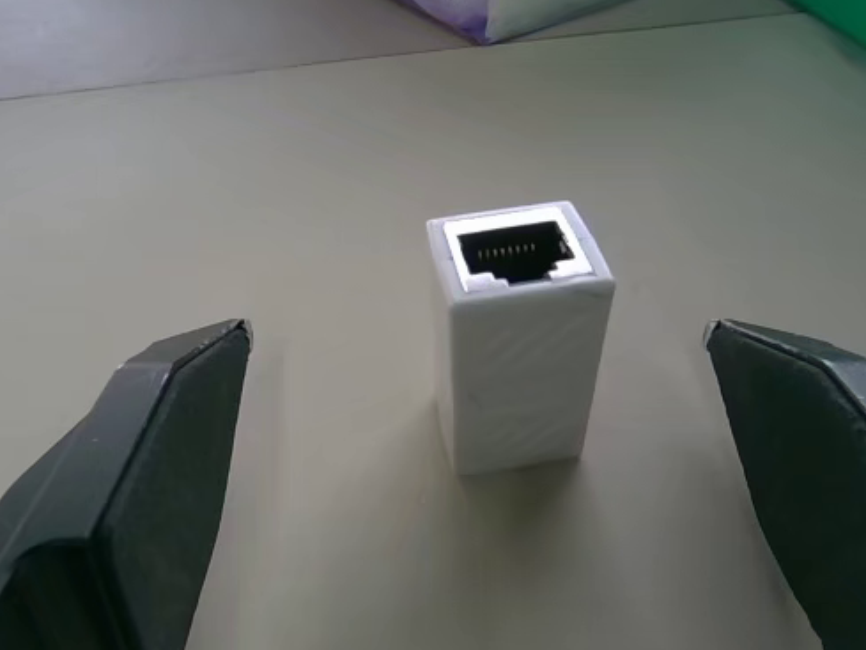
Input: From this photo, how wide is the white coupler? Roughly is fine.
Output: 21 millimeters
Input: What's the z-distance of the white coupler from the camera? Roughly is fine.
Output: 87 millimeters
